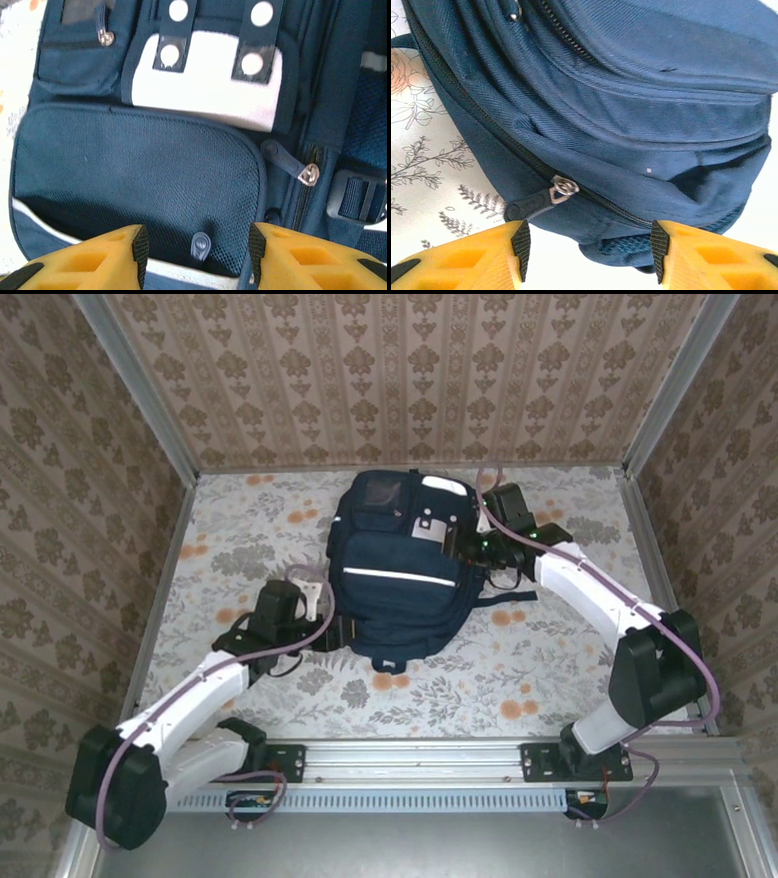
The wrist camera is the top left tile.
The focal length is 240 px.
Operator: Which one's further back, the spot at pixel column 65, row 171 or the spot at pixel column 239, row 118?
Robot: The spot at pixel column 65, row 171.
Operator: Work out how far the spot at pixel column 65, row 171 is from the spot at pixel column 371, row 17. Answer in metres.
Robot: 0.258 m.
Operator: Where along the depth axis is the spot at pixel column 50, row 182, counting from the camera? Answer in metres.
Robot: 0.217 m.
